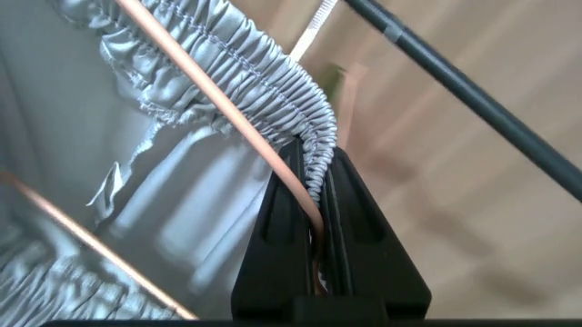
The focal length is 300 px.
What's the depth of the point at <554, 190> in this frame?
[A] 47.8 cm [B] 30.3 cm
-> [A]
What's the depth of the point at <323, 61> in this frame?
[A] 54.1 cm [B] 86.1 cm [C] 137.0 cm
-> [A]
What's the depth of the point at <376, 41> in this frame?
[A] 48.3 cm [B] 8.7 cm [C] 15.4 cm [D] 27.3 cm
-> [A]
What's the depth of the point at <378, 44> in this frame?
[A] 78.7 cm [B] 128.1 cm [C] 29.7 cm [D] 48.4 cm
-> [D]
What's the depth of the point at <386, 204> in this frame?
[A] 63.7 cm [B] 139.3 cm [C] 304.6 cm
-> [A]
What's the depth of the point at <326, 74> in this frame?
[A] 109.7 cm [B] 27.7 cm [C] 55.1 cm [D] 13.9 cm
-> [C]
